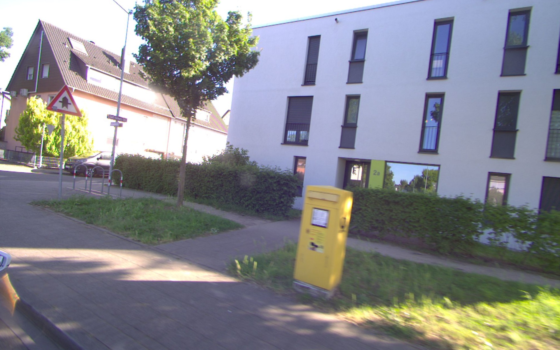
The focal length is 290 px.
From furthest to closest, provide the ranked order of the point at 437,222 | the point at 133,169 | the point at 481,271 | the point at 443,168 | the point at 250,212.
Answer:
the point at 133,169
the point at 443,168
the point at 250,212
the point at 437,222
the point at 481,271

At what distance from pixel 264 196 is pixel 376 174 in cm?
528

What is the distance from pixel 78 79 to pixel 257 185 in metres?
25.2

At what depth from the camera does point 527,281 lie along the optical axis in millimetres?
5355

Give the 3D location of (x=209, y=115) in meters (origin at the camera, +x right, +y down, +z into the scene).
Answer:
(-10.05, -9.05, 40.23)

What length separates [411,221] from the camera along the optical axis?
7.50 m

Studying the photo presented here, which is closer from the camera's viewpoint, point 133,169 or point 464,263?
point 464,263

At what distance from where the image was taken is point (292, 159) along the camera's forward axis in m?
14.2

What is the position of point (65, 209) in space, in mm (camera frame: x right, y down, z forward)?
(-5213, 623, 6964)

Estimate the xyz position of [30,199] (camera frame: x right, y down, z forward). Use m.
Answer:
(-7.00, 0.44, 8.03)

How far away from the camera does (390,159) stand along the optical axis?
11.9 m

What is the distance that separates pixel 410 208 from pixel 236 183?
19.0ft

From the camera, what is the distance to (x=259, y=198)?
9.89 m

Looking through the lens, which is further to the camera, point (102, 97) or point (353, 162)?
point (102, 97)

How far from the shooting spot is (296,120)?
1439 cm

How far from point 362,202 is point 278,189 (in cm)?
274

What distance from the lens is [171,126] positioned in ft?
113

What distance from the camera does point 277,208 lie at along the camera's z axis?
9487mm

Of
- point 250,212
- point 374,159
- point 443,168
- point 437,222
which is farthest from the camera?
point 374,159

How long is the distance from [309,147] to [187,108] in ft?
22.0

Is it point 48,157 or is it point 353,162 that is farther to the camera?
point 48,157

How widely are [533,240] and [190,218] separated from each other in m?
7.74

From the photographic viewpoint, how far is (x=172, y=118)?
34.5 meters
